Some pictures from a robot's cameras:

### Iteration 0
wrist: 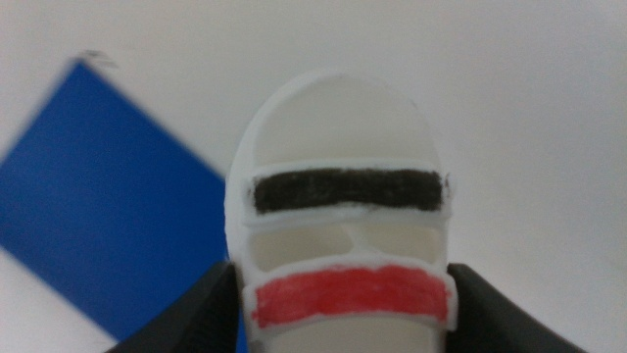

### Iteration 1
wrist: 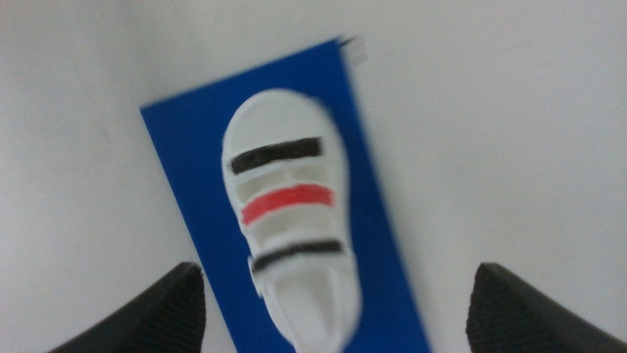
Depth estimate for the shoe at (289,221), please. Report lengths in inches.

I'd say 7.6 in.

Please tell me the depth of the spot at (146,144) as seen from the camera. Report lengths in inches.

I'd estimate 8.8 in.

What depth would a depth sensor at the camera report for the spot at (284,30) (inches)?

Close to 8.6 in.

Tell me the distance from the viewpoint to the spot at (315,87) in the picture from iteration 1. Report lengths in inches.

Roughly 8.7 in from the viewpoint.

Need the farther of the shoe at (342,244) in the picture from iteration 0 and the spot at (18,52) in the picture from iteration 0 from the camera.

The spot at (18,52) in the picture from iteration 0 is the farther one.

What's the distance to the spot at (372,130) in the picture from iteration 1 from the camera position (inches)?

Looks like 8.8 in.

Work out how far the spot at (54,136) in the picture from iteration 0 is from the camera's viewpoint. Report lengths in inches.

Close to 8.6 in.

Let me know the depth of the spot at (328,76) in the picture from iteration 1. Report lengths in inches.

Around 8.7 in.

